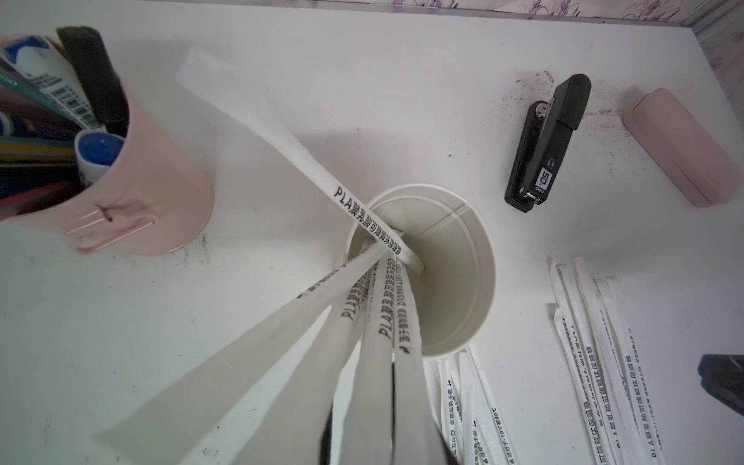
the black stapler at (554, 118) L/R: right
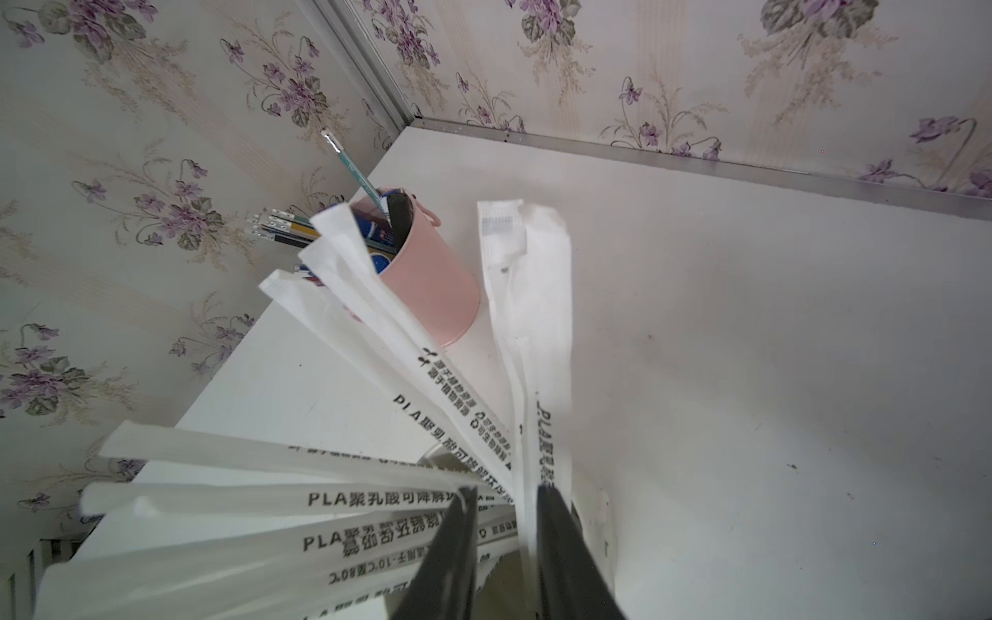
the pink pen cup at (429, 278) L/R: left
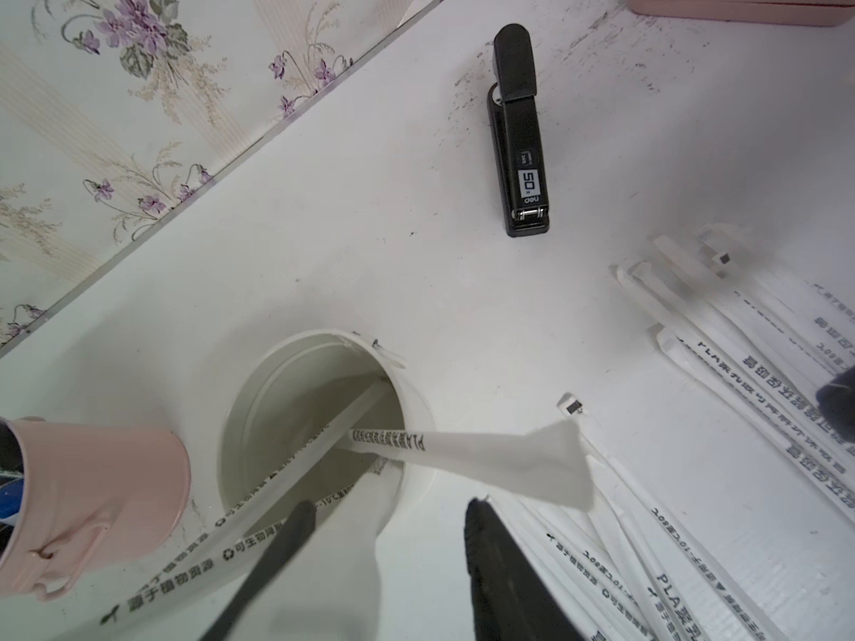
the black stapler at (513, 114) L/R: right
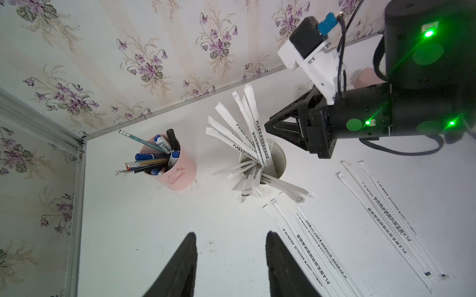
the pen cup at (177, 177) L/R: left
